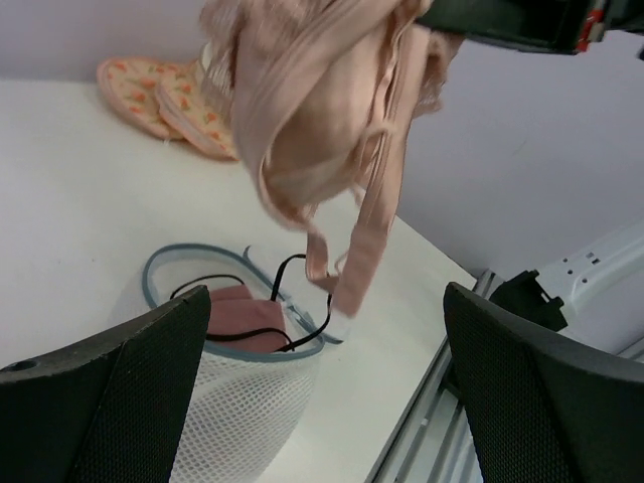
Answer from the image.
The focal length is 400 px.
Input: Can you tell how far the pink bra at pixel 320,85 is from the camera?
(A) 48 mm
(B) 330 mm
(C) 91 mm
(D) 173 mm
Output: D
